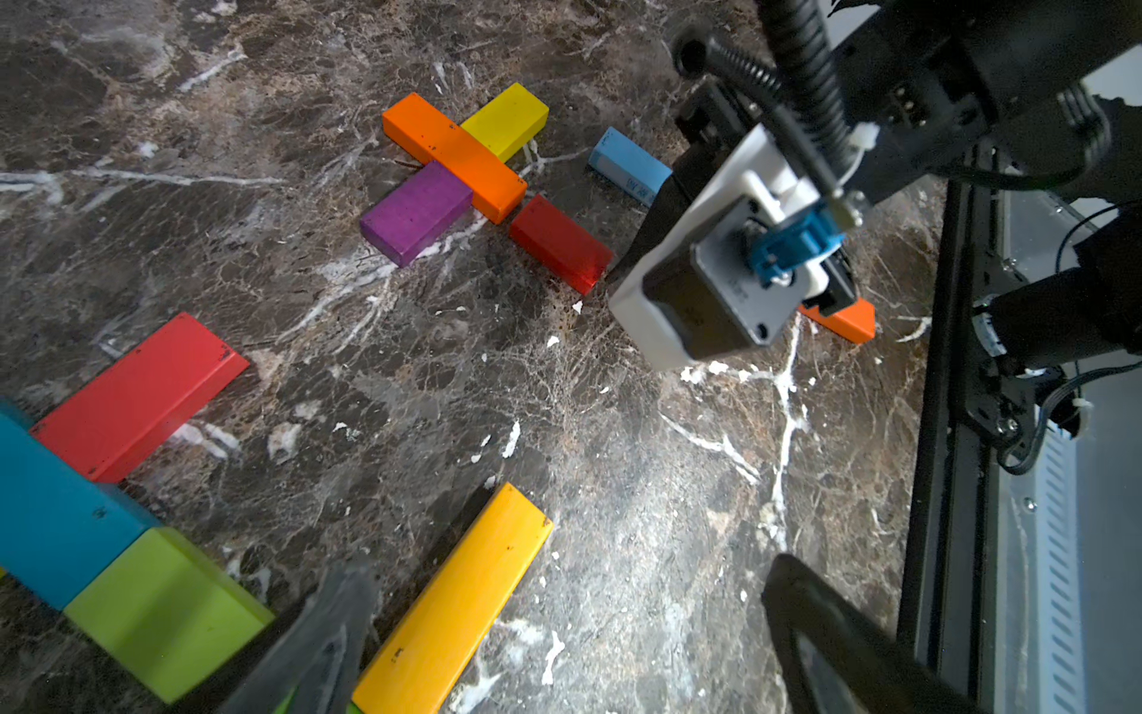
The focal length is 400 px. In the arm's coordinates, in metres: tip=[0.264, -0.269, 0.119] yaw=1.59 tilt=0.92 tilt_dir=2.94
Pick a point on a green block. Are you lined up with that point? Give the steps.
Green block: pixel (165, 608)
Where the gripper would land, going straight down: (505, 556)
Error right in the image ≈ -0.118 m
Error up in the image ≈ -0.014 m
Image right, in the arm's axes = (cos(yaw), sin(yaw)) = (cos(1.59), sin(1.59)) = (-0.019, 1.000)
Image up, in the arm's axes = (-sin(yaw), cos(yaw)) = (-1.000, -0.019)
Move = error right * image right + error up * image up = -0.118 * (-0.019, 1.000) + (-0.014) * (-1.000, -0.019) = (0.016, -0.118) m
Target = tip + move = (0.264, -0.269) + (0.016, -0.118) = (0.280, -0.387) m
Distance to move = sqrt(0.016^2 + (-0.118)^2) = 0.119 m
Lined up (within 0.02 m)? 0.119 >= 0.02, so no
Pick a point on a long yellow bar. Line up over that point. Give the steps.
Long yellow bar: pixel (450, 599)
Where the gripper would land, going straight down: (505, 556)
Error right in the image ≈ -0.022 m
Error up in the image ≈ -0.015 m
Image right, in the arm's axes = (cos(yaw), sin(yaw)) = (cos(1.59), sin(1.59)) = (-0.019, 1.000)
Image up, in the arm's axes = (-sin(yaw), cos(yaw)) = (-1.000, -0.019)
Move = error right * image right + error up * image up = -0.022 * (-0.019, 1.000) + (-0.015) * (-1.000, -0.019) = (0.015, -0.022) m
Target = tip + move = (0.264, -0.269) + (0.015, -0.022) = (0.279, -0.291) m
Distance to move = sqrt(0.015^2 + (-0.022)^2) = 0.027 m
Lined up to begin with (within 0.02 m)? 0.027 >= 0.02, so no
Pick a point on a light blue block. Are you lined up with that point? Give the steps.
Light blue block: pixel (628, 165)
Where the gripper would land, going straight down: (505, 556)
Error right in the image ≈ 0.074 m
Error up in the image ≈ 0.230 m
Image right, in the arm's axes = (cos(yaw), sin(yaw)) = (cos(1.59), sin(1.59)) = (-0.019, 1.000)
Image up, in the arm's axes = (-sin(yaw), cos(yaw)) = (-1.000, -0.019)
Move = error right * image right + error up * image up = 0.074 * (-0.019, 1.000) + 0.230 * (-1.000, -0.019) = (-0.231, 0.070) m
Target = tip + move = (0.264, -0.269) + (-0.231, 0.070) = (0.033, -0.199) m
Distance to move = sqrt((-0.231)^2 + 0.070^2) = 0.241 m
Lined up (within 0.02 m)? 0.241 >= 0.02, so no
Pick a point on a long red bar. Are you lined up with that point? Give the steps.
Long red bar: pixel (138, 397)
Where the gripper would land, going straight down: (505, 556)
Error right in the image ≈ -0.148 m
Error up in the image ≈ 0.055 m
Image right, in the arm's axes = (cos(yaw), sin(yaw)) = (cos(1.59), sin(1.59)) = (-0.019, 1.000)
Image up, in the arm's axes = (-sin(yaw), cos(yaw)) = (-1.000, -0.019)
Move = error right * image right + error up * image up = -0.148 * (-0.019, 1.000) + 0.055 * (-1.000, -0.019) = (-0.052, -0.149) m
Target = tip + move = (0.264, -0.269) + (-0.052, -0.149) = (0.212, -0.418) m
Distance to move = sqrt((-0.052)^2 + (-0.149)^2) = 0.158 m
Lined up (within 0.02 m)? 0.158 >= 0.02, so no
